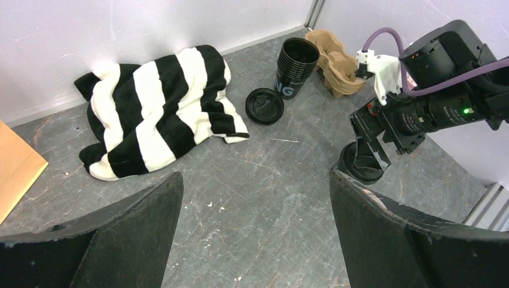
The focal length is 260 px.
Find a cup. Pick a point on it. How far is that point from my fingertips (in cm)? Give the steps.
Where the fingertips would meet: at (255, 177), depth ≈ 14.9 cm
Cup: at (299, 54), depth ≈ 62.6 cm
Ahead = object depth - fingertip depth = 62.6 - 14.9 = 47.7 cm
Right of the fingertips ≈ 10.1 cm
Down from the fingertips ≈ -23.8 cm
Straight-line distance = √(ahead² + right² + down²) = √(47.7² + 10.1² + (-23.8)²) = 54.3 cm
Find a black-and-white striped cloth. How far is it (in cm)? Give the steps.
Position in the image: (159, 106)
Opposite edges: (92, 129), (225, 90)
Span in the image = √((225 - 92)² + (129 - 90)²) = 139 px
Physical span ≈ 29.2 cm
Depth = focal length × physical span / span in the image = 260 × 29.2 / 139 = 54.6 cm
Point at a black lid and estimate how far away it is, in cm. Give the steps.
Position in the image: (264, 101)
Opposite edges: (245, 106), (283, 106)
Span in the image = 283 - 245 = 38 px
Physical span ≈ 9.2 cm
Depth = focal length × physical span / span in the image = 260 × 9.2 / 38 = 62.9 cm
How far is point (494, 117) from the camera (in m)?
0.292
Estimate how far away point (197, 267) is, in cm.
44.8
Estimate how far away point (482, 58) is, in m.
0.280
